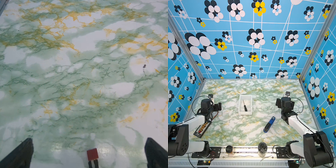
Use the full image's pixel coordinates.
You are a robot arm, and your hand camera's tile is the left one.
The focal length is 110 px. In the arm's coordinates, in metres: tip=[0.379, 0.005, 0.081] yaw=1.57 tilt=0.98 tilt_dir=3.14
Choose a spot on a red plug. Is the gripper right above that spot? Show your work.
Red plug: at (92, 154)
Spot straight below the gripper: (86, 146)
Error right in the picture ≈ 0.008 m
Error up in the picture ≈ -0.009 m
Picture right, in the arm's axes = (cos(yaw), sin(yaw)) = (cos(1.57), sin(1.57)) = (0.001, 1.000)
Picture up, in the arm's axes = (-sin(yaw), cos(yaw)) = (-1.000, 0.001)
Move = error right · picture right + error up · picture up = 0.008 · (0.001, 1.000) + (-0.009) · (-1.000, 0.001) = (0.009, 0.008) m
Target = tip + move = (0.379, 0.005) + (0.009, 0.008) = (0.388, 0.013) m
Length of the move = √(0.009² + 0.008²) = 0.012 m
Lined up (within 0.02 m)? 0.012 < 0.02, so yes
